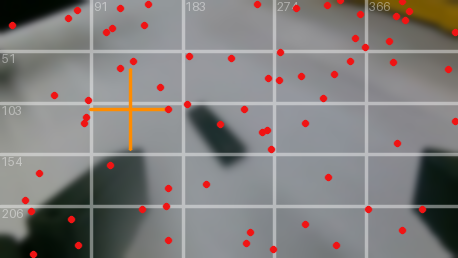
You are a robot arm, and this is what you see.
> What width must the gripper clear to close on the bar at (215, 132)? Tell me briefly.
Approximately 1.8cm.
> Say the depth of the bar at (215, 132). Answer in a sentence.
That's 20.4cm.
